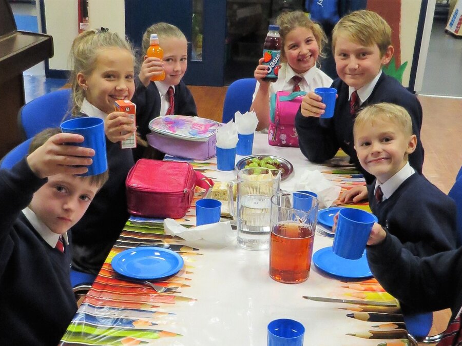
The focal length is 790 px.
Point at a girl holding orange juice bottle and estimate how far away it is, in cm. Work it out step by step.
Pixel: (161, 81)
Edges: (152, 158), (170, 24)
Span in pixels = √((170 - 152)² + (158 - 24)²) = 135 px
True span ≈ 49.0 cm
Distance from the camera = focal length · true span / span in pixels = 790 · 49.0 / 135 = 286.7 cm
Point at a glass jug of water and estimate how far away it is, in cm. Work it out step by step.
Pixel: (253, 205)
Edges: (250, 249), (256, 167)
Span in pixels = √((256 - 250)² + (249 - 167)²) = 82 px
True span ≈ 20.6 cm
Distance from the camera = focal length · true span / span in pixels = 790 · 20.6 / 82 = 198.5 cm
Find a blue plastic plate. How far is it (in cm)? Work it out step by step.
Pixel: (147, 263)
Edges: (111, 263), (183, 262)
Span in pixels = √((183 - 111)² + (263 - 262)²) = 72 px
True span ≈ 16.9 cm
Distance from the camera = focal length · true span / span in pixels = 790 · 16.9 / 72 = 185.4 cm
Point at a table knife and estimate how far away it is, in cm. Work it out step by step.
Pixel: (350, 302)
Edges: (302, 297), (397, 305)
Span in pixels = √((397 - 302)² + (305 - 297)²) = 95 px
True span ≈ 21.2 cm
Distance from the camera = focal length · true span / span in pixels = 790 · 21.2 / 95 = 176.3 cm
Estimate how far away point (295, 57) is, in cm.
283.0
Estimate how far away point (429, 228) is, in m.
1.952
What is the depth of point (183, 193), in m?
2.066
